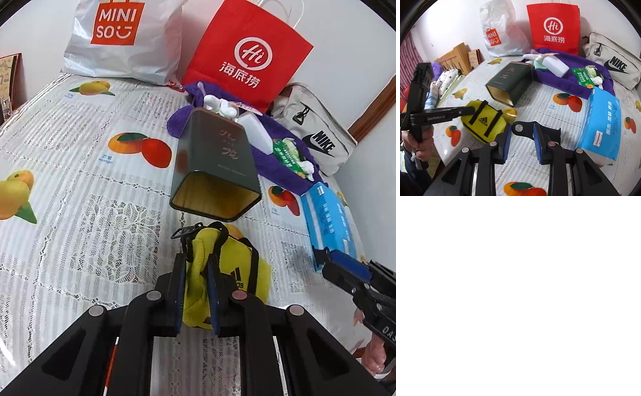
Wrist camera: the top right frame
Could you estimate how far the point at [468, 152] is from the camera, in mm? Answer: Roughly 60 millimetres.
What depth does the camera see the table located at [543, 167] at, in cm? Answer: Estimated at 13.8 centimetres.
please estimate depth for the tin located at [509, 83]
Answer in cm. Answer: Close to 20.5 centimetres.
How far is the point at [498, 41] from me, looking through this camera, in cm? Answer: Close to 36.5 centimetres.
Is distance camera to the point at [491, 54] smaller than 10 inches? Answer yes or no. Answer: no
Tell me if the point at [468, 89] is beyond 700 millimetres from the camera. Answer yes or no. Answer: no
